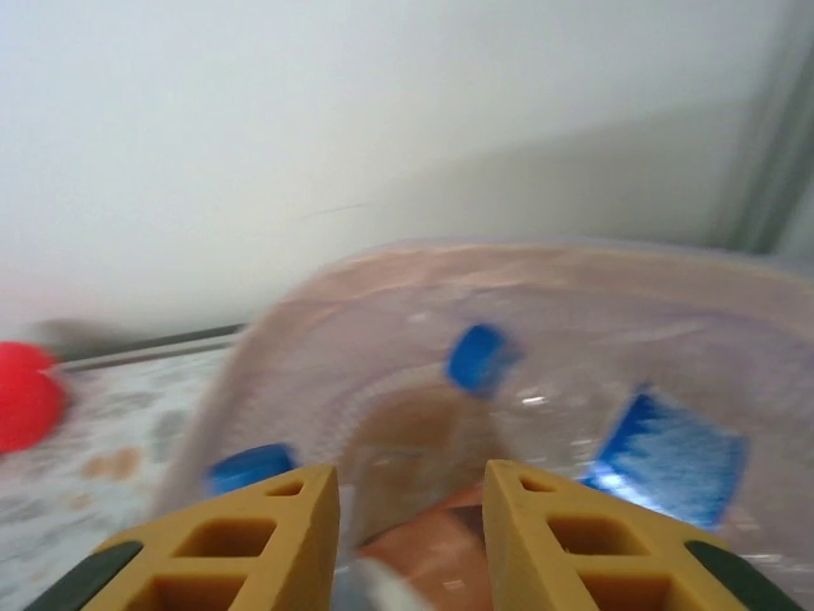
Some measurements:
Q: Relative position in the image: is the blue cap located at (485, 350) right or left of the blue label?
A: Left
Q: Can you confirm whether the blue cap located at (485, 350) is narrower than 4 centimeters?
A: Yes
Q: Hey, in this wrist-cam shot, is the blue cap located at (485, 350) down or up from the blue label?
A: Up
